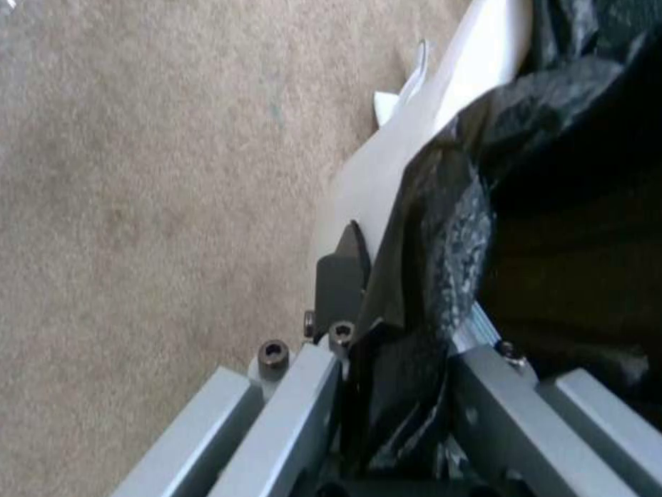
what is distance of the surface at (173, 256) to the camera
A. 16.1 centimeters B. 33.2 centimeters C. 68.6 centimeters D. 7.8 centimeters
B
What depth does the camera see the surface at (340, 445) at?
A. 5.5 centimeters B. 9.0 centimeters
B
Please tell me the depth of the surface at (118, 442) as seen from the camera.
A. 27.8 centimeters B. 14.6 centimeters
A
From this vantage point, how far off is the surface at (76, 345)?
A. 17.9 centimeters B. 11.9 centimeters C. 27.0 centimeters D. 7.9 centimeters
C
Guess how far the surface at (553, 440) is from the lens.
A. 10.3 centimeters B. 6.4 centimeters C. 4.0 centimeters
B
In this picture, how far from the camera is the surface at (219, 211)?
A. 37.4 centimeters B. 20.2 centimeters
A
